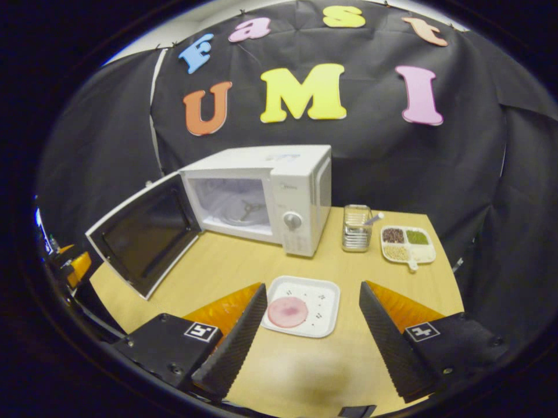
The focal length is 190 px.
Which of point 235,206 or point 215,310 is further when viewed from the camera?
point 235,206

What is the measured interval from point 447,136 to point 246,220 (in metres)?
0.813

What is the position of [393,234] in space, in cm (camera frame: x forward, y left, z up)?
(47.2, -33.8, -8.7)

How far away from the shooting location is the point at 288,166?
0.385 metres

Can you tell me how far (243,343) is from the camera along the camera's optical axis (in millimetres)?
81

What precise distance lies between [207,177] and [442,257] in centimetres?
68.5

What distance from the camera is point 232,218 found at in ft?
1.942

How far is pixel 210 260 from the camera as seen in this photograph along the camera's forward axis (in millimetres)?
496

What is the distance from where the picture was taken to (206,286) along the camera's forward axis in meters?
0.406

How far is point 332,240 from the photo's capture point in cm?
51.5

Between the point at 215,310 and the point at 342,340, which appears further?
the point at 342,340

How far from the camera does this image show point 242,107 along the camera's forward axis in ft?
2.212

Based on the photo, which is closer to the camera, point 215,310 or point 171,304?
point 215,310

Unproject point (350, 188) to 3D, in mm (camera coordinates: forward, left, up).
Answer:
(696, -280, 92)

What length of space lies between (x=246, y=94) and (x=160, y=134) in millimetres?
599

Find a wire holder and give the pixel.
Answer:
[357, 227]

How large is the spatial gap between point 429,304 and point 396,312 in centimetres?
32.5

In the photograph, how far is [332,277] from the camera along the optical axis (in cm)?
38.8
